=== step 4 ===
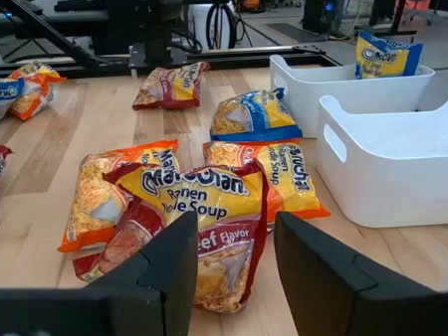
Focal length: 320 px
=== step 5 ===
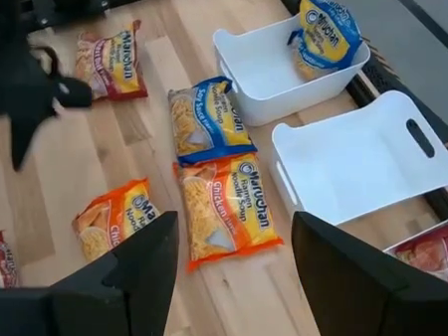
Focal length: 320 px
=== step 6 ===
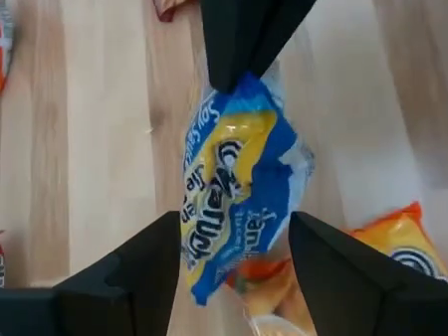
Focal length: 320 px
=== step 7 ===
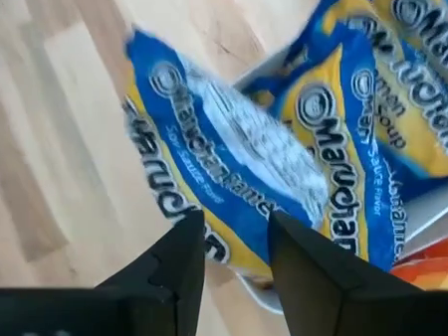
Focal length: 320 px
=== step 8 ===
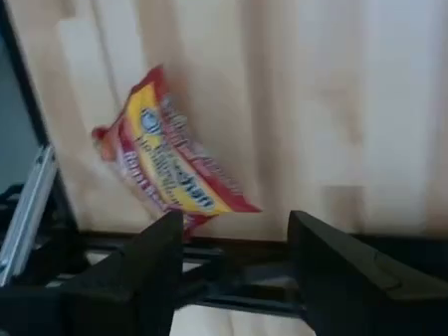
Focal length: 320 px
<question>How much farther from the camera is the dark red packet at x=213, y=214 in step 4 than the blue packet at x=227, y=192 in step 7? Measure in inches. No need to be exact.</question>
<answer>4</answer>
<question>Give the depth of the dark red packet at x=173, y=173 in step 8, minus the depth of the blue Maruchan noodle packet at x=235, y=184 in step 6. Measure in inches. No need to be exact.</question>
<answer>6</answer>
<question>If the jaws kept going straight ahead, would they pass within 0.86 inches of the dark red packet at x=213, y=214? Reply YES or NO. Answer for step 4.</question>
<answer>NO.</answer>
